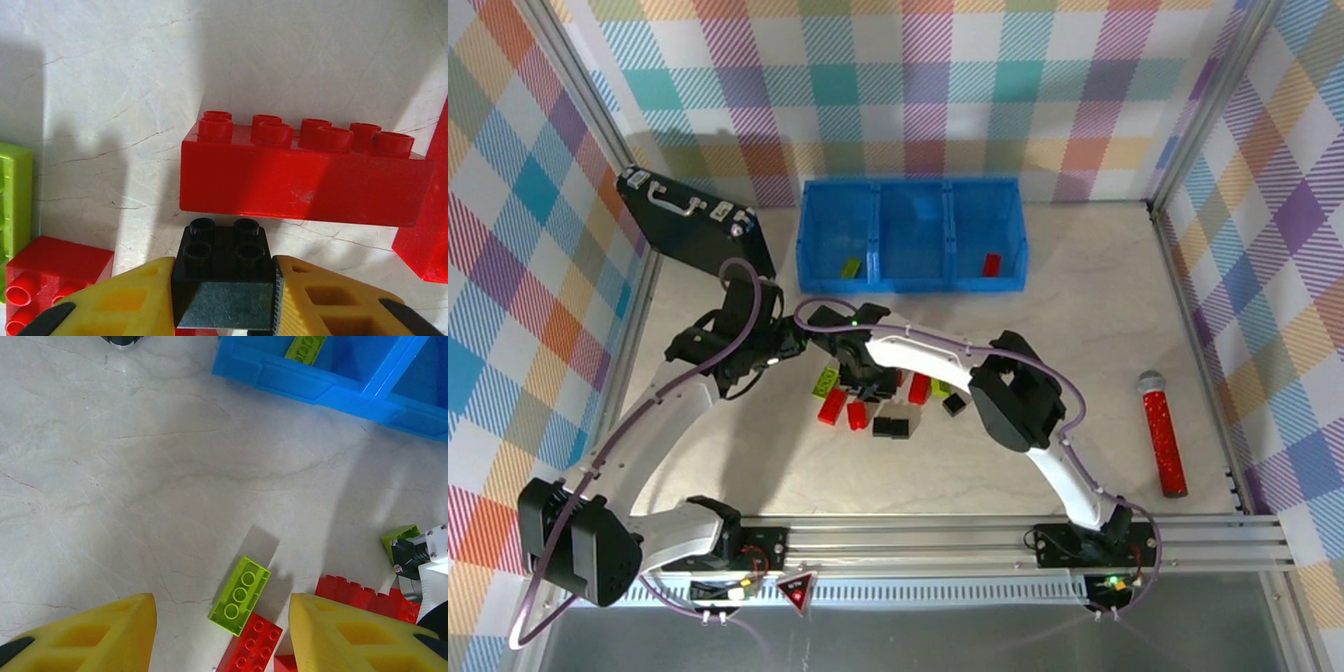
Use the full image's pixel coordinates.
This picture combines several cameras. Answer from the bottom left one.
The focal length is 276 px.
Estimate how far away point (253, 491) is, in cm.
27.8
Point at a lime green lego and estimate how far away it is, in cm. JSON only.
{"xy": [239, 594], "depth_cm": 24.7}
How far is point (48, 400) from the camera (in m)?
0.249
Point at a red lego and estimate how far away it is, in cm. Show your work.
Position in the image: (251, 651)
Edges: (232, 640), (269, 659)
Span in the image = √((269 - 232)² + (659 - 640)²) = 42 px
Actual span ≈ 3.5 cm
Distance = focal length × actual span / span in the image = 276 × 3.5 / 42 = 23.0 cm
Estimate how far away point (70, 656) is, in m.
0.057
